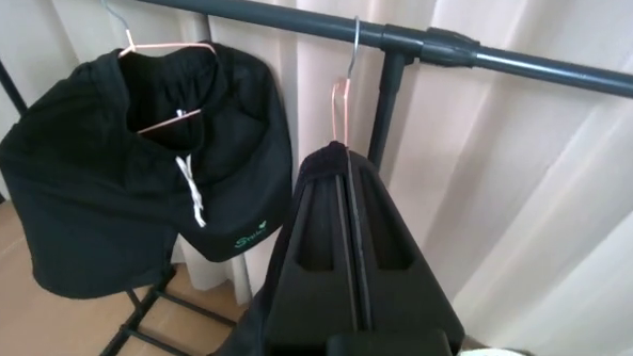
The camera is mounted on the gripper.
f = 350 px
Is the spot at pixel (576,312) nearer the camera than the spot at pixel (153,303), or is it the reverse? spot at pixel (576,312)
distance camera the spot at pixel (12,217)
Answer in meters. 1.55
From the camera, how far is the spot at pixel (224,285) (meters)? 1.38
